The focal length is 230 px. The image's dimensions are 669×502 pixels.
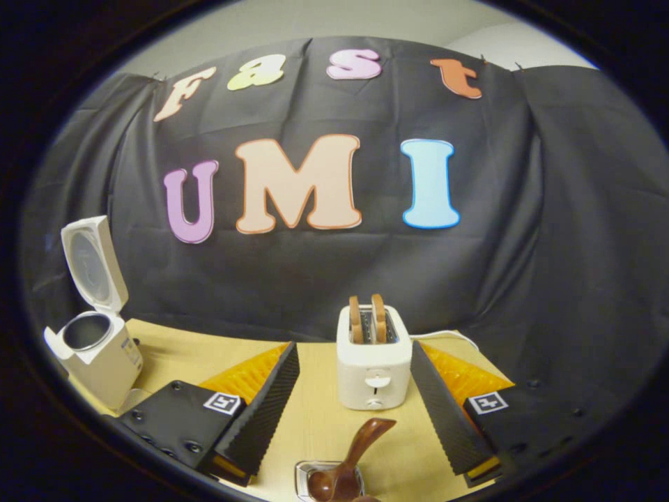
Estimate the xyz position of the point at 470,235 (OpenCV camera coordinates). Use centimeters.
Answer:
(39.6, -5.5, 57.0)

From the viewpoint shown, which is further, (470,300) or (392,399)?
(470,300)

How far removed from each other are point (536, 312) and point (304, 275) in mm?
789

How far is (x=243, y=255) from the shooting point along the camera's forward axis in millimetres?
661

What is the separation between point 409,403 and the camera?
1.058 feet

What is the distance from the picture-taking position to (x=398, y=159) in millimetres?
596

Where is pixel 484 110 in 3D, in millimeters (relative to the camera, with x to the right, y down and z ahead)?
(541, -617, 534)

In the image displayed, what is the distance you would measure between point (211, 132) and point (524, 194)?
108.9 cm

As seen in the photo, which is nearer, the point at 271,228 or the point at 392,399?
the point at 392,399

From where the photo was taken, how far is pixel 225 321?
0.70 metres

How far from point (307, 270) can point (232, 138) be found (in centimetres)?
55.3

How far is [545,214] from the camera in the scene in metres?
0.48

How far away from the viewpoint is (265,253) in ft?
2.15

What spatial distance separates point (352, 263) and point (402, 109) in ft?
1.97

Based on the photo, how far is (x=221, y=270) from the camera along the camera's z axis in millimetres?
671

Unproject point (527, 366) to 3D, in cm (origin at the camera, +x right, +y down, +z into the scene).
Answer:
(67.0, 46.8, 45.7)

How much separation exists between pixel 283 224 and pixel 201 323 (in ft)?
1.78

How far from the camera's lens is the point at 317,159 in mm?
608

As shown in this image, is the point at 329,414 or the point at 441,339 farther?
the point at 441,339

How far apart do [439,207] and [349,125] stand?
1.302ft

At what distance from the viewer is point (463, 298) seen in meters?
0.59
